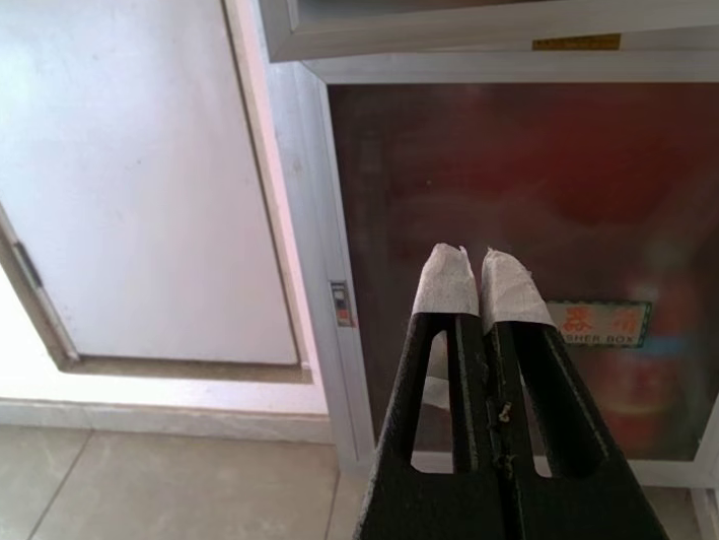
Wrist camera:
How far from the camera would you say point (93, 294) is (metres)? A rough figure will do.
~1.4 meters
Taking depth into account, what's the distance between point (93, 294) and point (580, 49) (metres)? A rough figure will do.
~1.1 meters
What distance separates point (580, 49) from the camera (metres)? A rough figure will do.
~0.7 meters
From where the camera sits, does point (0, 491) lie nearer than point (350, 241)?
no
